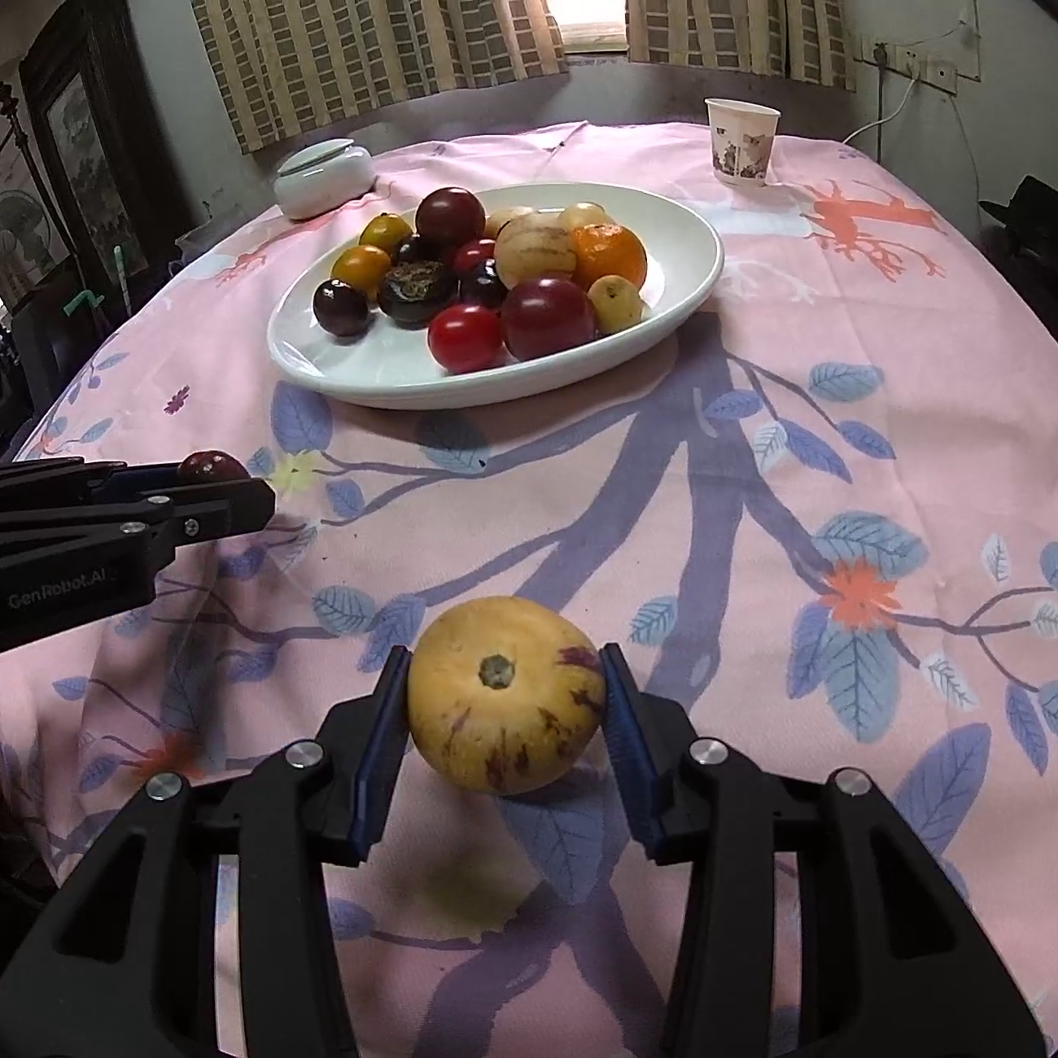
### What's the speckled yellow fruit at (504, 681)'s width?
Maybe 4.3 centimeters.

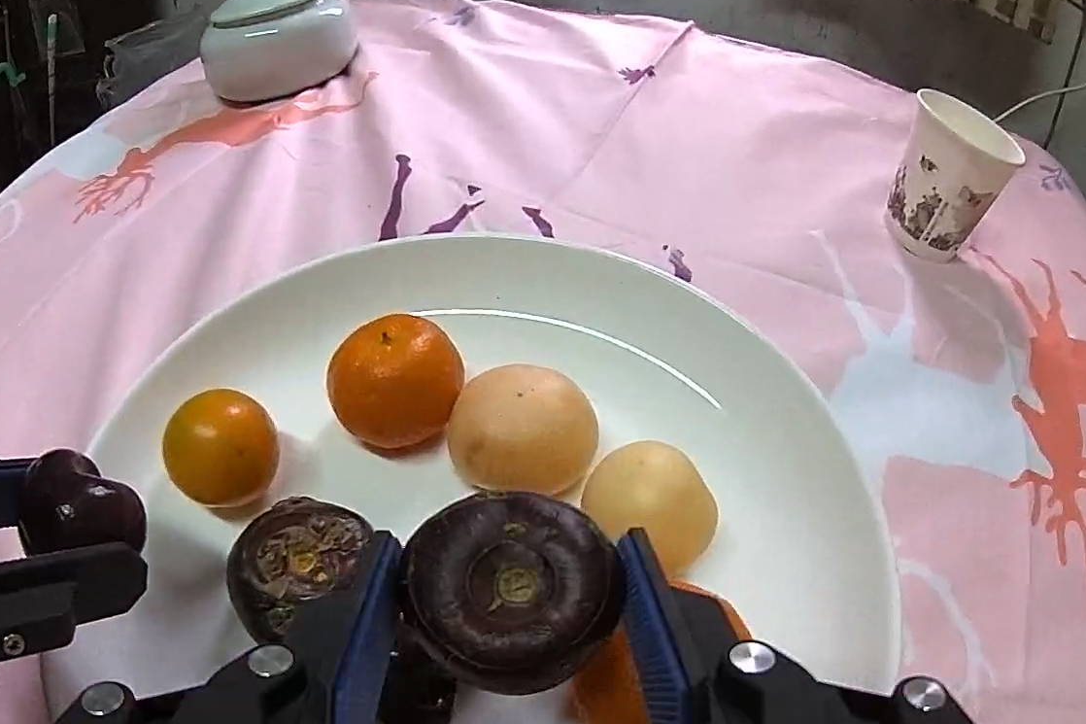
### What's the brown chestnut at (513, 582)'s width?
Maybe 4.1 centimeters.

